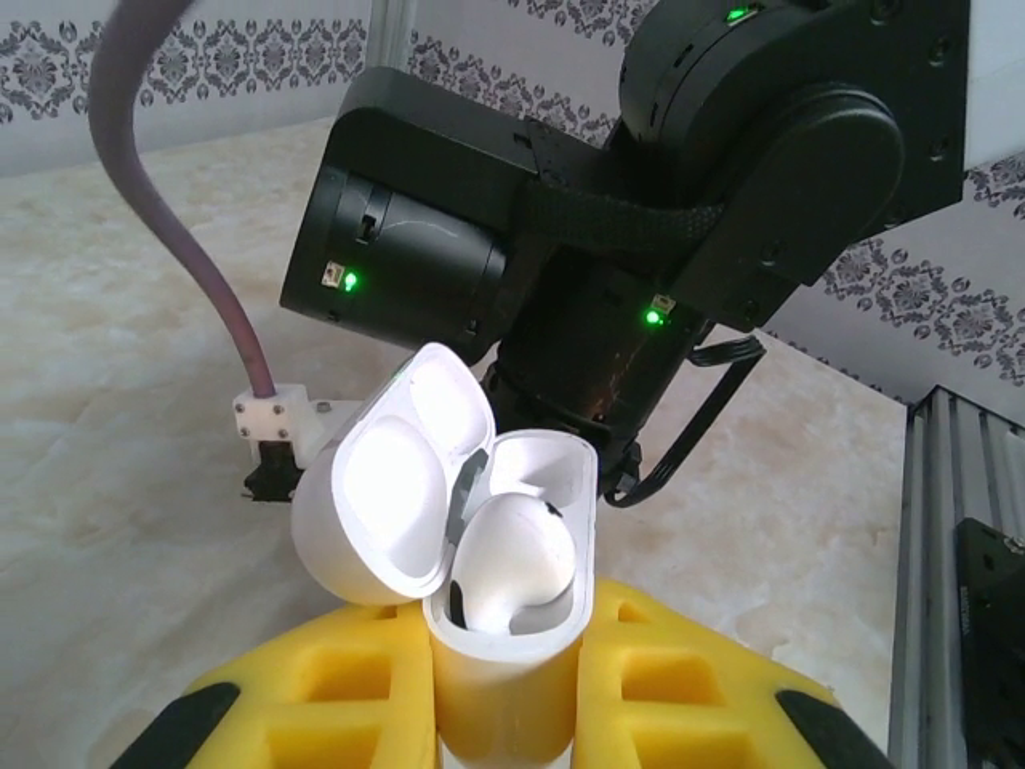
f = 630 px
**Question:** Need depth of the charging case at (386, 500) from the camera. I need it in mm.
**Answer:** I'd say 82 millimetres.

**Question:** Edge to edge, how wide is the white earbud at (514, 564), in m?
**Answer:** 0.015 metres

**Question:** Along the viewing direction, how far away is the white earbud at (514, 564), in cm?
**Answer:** Maybe 7.5 centimetres.

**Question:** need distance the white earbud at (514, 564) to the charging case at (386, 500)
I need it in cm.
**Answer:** That's roughly 1.9 centimetres.

